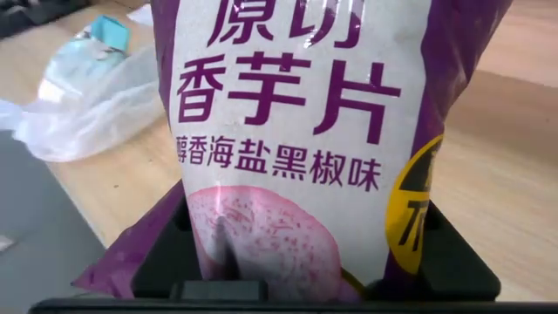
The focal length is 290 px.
Q1. What's the camera depth reading for the spot at pixel <19, 95> in cm? Digits only.
A1. 59.3

Q2. Relative to the spot at pixel <526, 183>, how far back does the spot at pixel <143, 186> sit in cm? Digits only.
A2. 6.4

Q3. The spot at pixel <532, 267> and the spot at pixel <75, 60>: which of them is farther from the lens?
A3. spot at pixel <75, 60>

Q4. Find the distance between the spot at pixel <98, 212> and the camera. Use cm. Digits only.
A4. 34.4

Q5. Tell me how far into the scene the spot at pixel <91, 105> sits, measured from the camera. Use cm. Digits only.
A5. 36.9

Q6. Not the pixel distance, the real one: how far is the spot at pixel <75, 60> from the spot at pixel <526, 183> in cm? Digits only.
A6. 60.2

